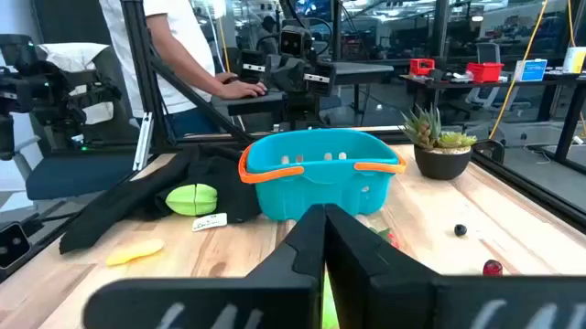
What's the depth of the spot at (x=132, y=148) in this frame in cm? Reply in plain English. I'd say 76.2cm.
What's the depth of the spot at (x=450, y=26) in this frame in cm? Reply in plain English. I'd say 346.2cm.
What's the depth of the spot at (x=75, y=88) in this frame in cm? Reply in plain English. I'd say 74.2cm.
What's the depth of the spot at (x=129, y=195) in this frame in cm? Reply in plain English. I'd say 47.7cm.
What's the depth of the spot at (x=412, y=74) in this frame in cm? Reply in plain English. I'd say 285.2cm.
